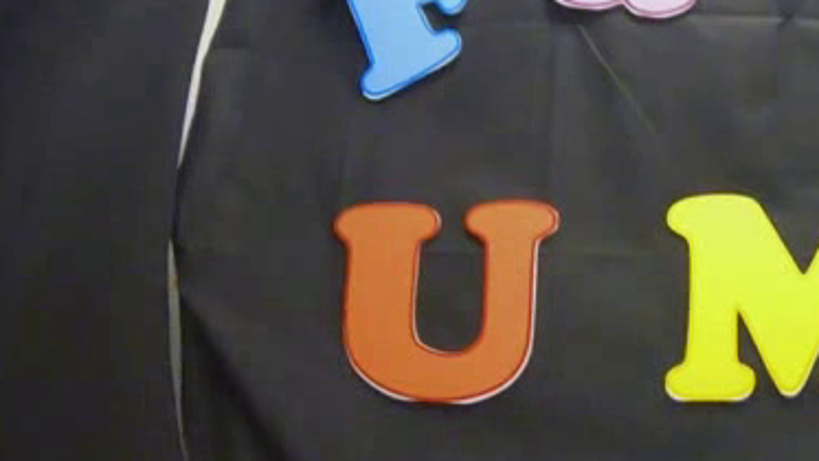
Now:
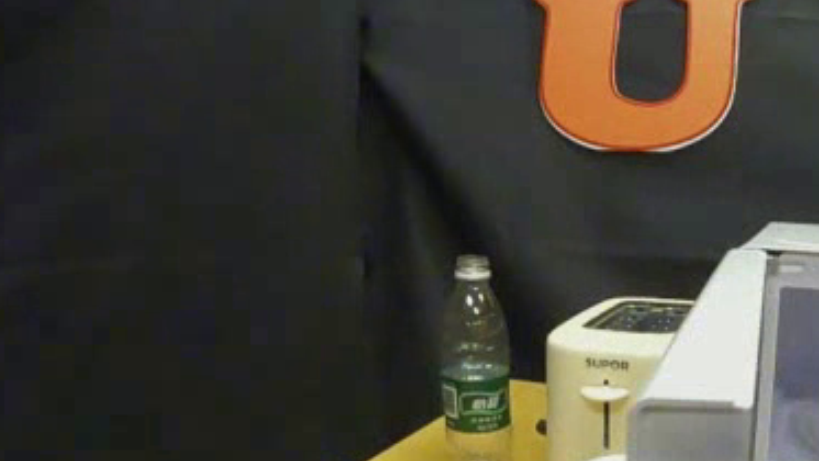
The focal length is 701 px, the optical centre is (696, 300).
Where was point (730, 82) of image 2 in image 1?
[528, 329]
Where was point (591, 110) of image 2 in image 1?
[394, 359]
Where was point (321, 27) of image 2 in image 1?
[135, 263]
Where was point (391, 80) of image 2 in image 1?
[204, 316]
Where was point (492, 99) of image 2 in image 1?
[300, 342]
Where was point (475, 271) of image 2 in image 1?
out of view
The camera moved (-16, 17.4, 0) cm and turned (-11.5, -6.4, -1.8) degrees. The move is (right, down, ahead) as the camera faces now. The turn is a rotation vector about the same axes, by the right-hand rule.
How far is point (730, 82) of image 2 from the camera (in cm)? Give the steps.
Same point in image 1: (528, 329)
Lens distortion: too large to triangulate
Estimated depth ~ 87.9 cm
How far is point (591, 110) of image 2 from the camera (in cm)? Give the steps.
Same point in image 1: (394, 359)
Lens distortion: too large to triangulate
Estimated depth ~ 88.4 cm
